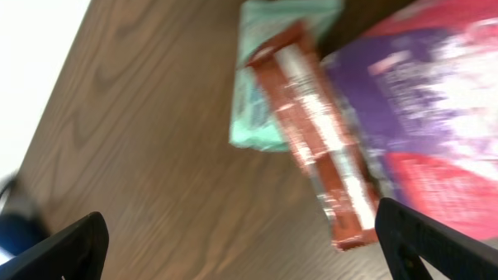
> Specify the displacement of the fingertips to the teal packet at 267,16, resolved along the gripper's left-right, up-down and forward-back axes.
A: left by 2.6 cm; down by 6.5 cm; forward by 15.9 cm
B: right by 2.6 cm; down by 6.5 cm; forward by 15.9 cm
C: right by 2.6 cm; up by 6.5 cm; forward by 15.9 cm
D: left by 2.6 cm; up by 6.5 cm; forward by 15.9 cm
C: right by 2.6 cm; up by 6.5 cm; forward by 15.9 cm
